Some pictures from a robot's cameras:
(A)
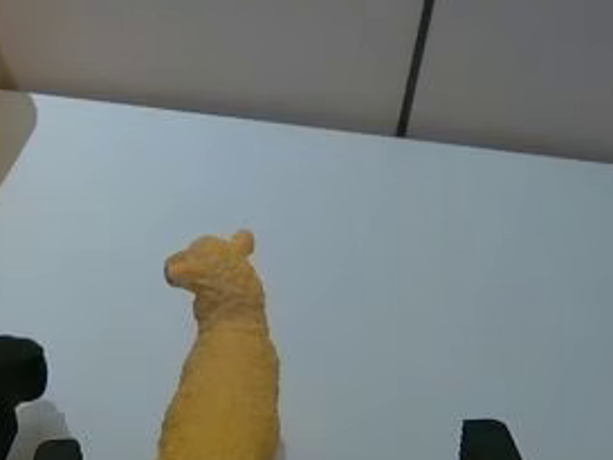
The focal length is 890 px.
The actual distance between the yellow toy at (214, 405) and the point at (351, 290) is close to 130 millimeters.
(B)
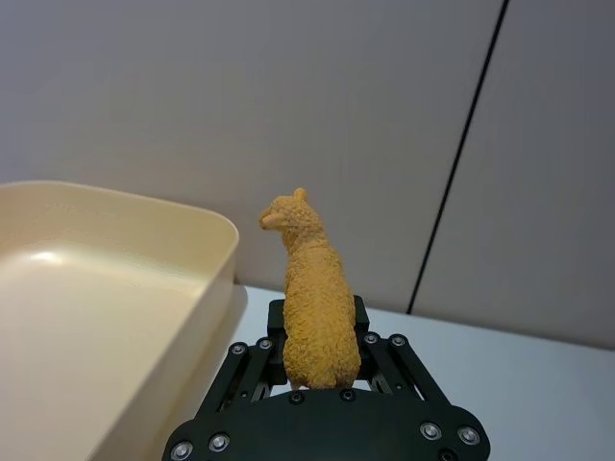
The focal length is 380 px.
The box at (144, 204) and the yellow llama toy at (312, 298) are 264 millimeters apart.
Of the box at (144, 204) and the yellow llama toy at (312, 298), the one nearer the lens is the yellow llama toy.
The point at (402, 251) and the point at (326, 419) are 250 millimeters apart.
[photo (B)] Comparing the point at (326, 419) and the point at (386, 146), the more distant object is the point at (386, 146).
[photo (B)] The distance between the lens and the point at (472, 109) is 271 millimeters.
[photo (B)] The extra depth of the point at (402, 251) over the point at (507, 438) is 70 millimeters.
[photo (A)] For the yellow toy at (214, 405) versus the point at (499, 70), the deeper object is the point at (499, 70).
